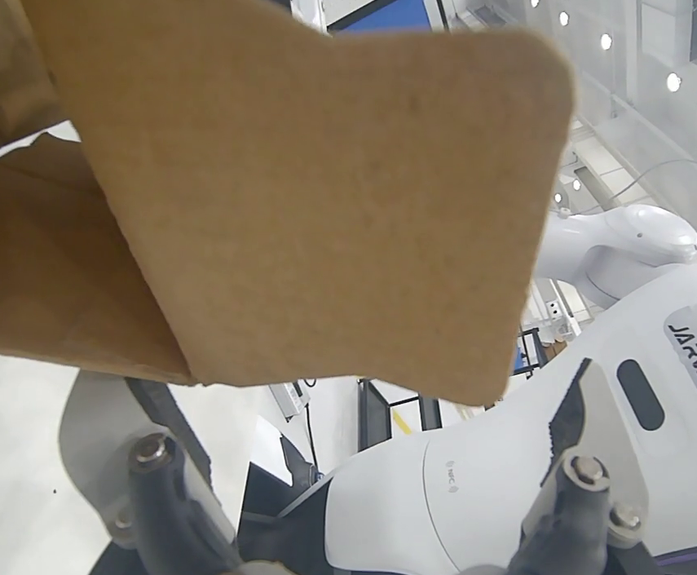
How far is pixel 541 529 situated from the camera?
0.065m

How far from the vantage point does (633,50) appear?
4.316 m

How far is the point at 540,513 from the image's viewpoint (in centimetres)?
7.1

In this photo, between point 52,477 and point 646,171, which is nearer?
point 52,477

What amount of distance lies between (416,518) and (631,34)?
576.5cm

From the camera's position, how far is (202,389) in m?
0.406

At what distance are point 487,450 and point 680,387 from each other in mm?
211

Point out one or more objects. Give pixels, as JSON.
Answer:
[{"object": "carton", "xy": [303, 216]}]

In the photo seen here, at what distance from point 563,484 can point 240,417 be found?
425mm

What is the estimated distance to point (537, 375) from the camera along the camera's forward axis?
0.438 meters

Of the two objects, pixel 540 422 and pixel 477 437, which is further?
pixel 477 437

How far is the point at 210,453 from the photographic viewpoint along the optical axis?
383 mm

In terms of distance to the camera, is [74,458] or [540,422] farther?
[540,422]

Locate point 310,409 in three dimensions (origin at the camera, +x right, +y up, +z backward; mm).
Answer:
(-180, -563, -1780)

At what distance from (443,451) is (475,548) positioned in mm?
115

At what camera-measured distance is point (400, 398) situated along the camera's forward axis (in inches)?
107.47

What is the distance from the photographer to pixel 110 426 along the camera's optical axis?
3.10 inches

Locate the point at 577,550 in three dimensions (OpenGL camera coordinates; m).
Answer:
(0.039, -0.045, -0.057)
